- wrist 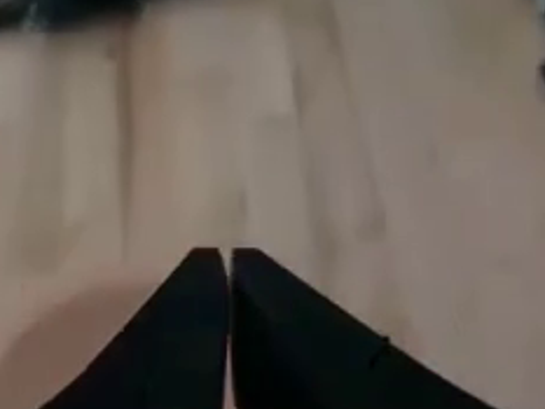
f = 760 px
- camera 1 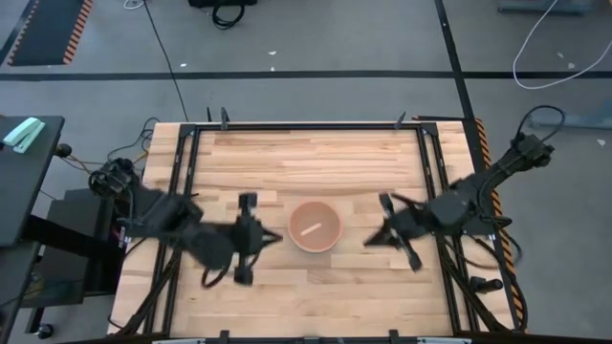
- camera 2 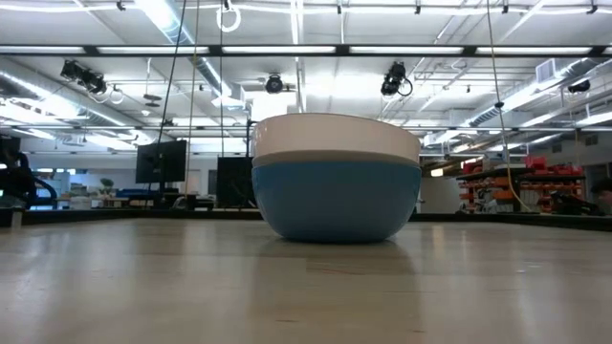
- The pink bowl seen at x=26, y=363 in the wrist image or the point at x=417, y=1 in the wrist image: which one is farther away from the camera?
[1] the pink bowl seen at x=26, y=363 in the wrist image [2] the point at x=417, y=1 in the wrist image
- [2] the point at x=417, y=1 in the wrist image
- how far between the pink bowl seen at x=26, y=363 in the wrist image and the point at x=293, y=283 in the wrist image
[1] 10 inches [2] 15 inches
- [2] 15 inches
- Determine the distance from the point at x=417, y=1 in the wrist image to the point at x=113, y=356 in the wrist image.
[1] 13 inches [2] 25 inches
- [2] 25 inches
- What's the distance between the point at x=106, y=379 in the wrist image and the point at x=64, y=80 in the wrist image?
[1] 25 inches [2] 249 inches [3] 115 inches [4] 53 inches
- [1] 25 inches
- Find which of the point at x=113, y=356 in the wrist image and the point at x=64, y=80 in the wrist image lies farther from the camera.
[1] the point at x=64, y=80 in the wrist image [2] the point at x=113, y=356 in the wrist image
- [1] the point at x=64, y=80 in the wrist image
